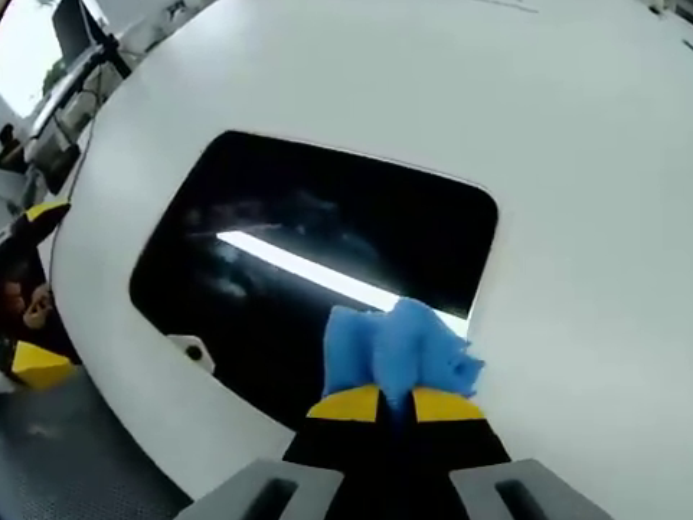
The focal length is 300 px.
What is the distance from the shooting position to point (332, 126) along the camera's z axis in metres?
0.209

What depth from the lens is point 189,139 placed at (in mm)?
254

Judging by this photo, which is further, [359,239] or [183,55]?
[183,55]

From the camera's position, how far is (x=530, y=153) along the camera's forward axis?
6.47 inches

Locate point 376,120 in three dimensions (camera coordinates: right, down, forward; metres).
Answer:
(0.020, -0.101, 0.202)

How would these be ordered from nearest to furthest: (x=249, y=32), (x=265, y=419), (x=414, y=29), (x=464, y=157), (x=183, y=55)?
(x=265, y=419) < (x=464, y=157) < (x=414, y=29) < (x=249, y=32) < (x=183, y=55)

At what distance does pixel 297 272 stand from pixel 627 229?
0.678ft

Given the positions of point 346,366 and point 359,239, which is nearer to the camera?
point 346,366

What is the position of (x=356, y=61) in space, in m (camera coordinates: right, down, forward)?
(0.004, -0.185, 0.240)

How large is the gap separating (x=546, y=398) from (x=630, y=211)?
13.6 centimetres

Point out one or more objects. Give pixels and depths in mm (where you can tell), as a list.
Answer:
- mirror (291, 238)
- blue cleaning cloth (398, 349): 109 mm

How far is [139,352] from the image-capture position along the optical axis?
180 mm

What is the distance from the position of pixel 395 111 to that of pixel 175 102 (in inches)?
11.27

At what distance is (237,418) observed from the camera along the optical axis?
0.148 metres

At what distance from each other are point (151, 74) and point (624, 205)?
675 millimetres

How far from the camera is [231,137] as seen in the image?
0.743ft

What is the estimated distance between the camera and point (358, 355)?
0.117 metres

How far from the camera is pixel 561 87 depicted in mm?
181
